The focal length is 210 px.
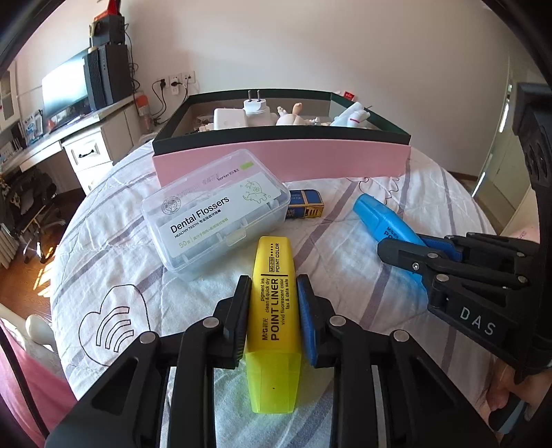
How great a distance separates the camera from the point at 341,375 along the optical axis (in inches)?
1.99

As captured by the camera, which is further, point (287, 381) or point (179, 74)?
point (179, 74)

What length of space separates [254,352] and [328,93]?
0.440 metres

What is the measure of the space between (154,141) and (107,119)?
0.977m

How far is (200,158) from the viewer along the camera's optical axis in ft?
0.572

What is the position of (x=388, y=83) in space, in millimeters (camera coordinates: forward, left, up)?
(1156, -887, 1086)

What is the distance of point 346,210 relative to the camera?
0.594 feet

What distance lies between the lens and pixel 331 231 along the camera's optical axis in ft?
0.529

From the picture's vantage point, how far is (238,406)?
7.3 cm

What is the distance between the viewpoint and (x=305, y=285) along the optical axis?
0.344 feet

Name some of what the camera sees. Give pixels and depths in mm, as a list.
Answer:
- dental flosser case [214,213]: 120 mm
- bed [344,261]: 140 mm

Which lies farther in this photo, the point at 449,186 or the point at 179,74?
the point at 179,74

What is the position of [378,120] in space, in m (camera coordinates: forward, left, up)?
(0.247, -0.152, 0.152)

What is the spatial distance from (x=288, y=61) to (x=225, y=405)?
4.874 ft

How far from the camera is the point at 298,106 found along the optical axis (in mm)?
274

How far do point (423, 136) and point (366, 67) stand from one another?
911 mm

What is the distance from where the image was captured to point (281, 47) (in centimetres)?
96.0

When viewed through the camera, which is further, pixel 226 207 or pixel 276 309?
pixel 226 207
